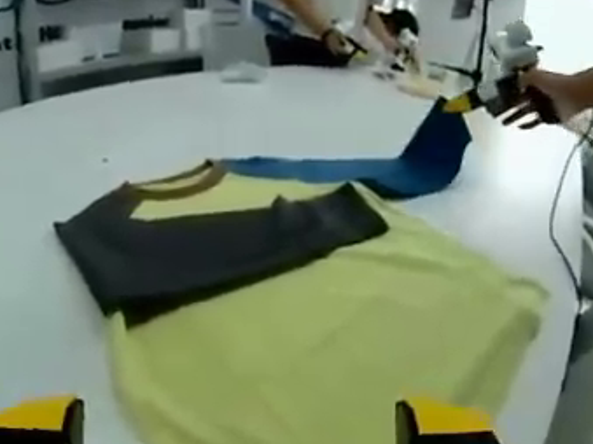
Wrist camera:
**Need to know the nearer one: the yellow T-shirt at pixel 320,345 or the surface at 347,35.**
The yellow T-shirt at pixel 320,345

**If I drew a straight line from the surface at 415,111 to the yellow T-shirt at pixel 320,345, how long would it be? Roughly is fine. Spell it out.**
Ninety-two centimetres

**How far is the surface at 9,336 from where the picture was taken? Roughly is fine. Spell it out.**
Twenty centimetres

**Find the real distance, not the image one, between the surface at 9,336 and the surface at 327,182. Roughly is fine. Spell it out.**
Thirty-nine centimetres

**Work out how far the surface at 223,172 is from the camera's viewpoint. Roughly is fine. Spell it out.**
Forty-six centimetres

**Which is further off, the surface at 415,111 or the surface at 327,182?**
The surface at 415,111

